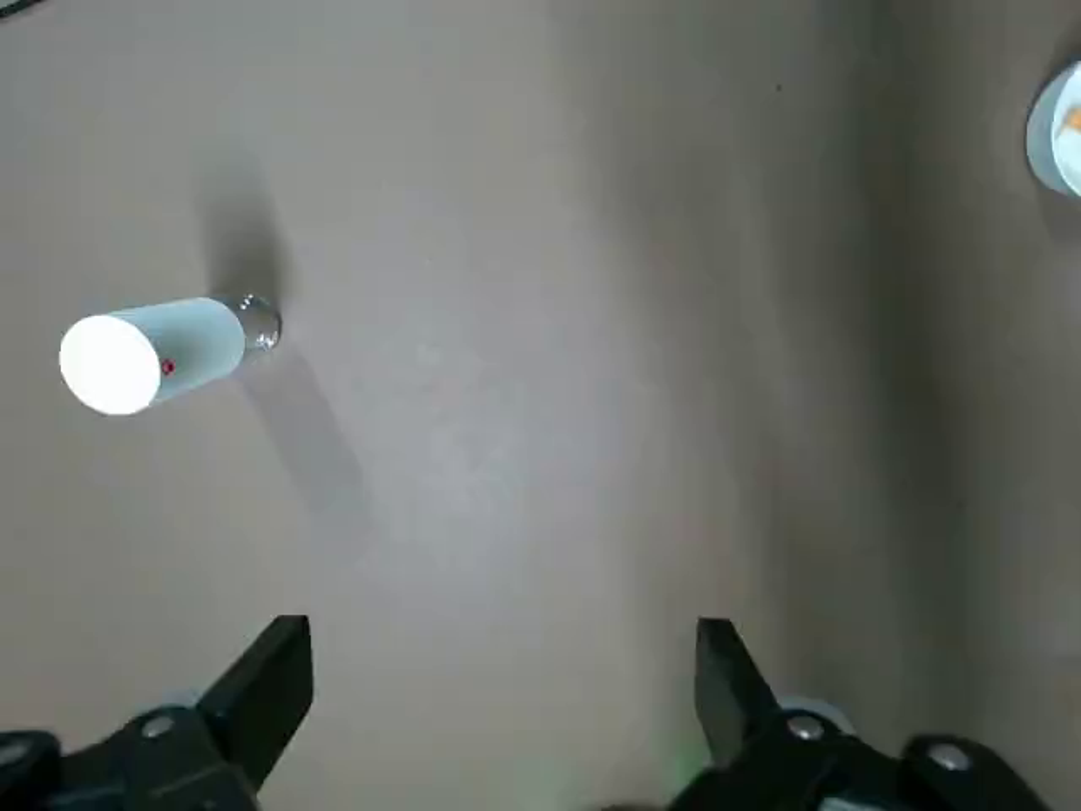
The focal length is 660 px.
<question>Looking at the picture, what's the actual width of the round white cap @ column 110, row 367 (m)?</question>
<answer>0.058 metres</answer>
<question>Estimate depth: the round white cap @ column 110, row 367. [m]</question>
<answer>0.374 metres</answer>
